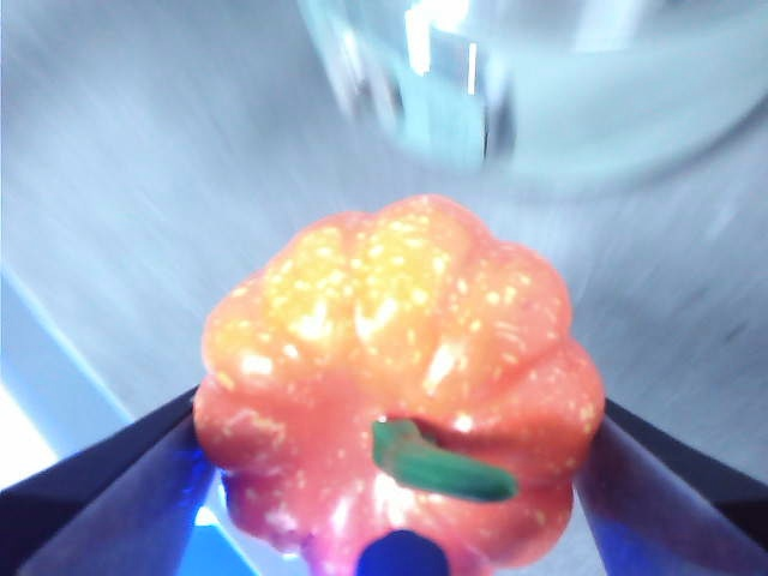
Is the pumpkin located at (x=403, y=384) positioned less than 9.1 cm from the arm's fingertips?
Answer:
yes
